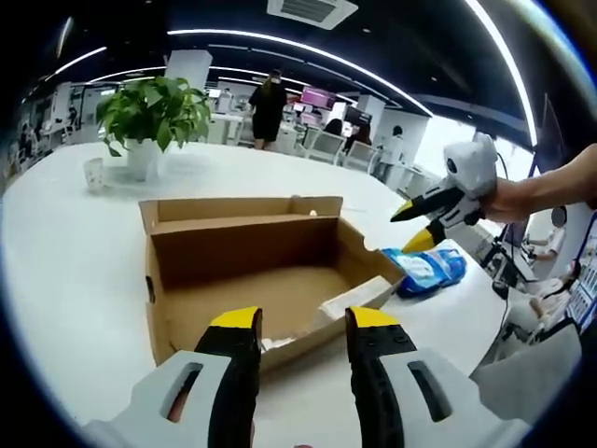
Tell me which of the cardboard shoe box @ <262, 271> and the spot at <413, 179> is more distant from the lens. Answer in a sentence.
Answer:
Of the cardboard shoe box @ <262, 271> and the spot at <413, 179>, the more distant from the viewpoint is the spot at <413, 179>.
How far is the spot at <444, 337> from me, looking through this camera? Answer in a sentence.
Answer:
Along the camera's viewing axis, the spot at <444, 337> is 0.247 meters out.
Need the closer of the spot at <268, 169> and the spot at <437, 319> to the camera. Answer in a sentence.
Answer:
Of the two, the spot at <268, 169> and the spot at <437, 319>, the one nearest the camera is the spot at <437, 319>.
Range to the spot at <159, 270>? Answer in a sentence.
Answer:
Seen from the camera, the spot at <159, 270> lies at a depth of 0.184 meters.
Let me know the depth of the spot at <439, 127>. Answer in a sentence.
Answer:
The distance between the lens and the spot at <439, 127> is 4.187 meters.
